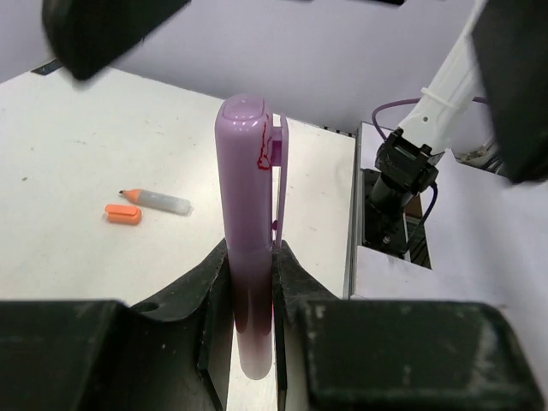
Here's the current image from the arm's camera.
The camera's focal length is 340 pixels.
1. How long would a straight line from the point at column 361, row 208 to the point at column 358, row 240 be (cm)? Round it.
approx. 7 centimeters
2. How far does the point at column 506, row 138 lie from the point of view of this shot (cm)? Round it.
approx. 6 centimeters
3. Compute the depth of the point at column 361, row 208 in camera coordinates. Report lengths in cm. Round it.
approx. 56 centimeters
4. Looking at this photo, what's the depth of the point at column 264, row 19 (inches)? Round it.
approx. 27 inches
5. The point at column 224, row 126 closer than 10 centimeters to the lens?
yep
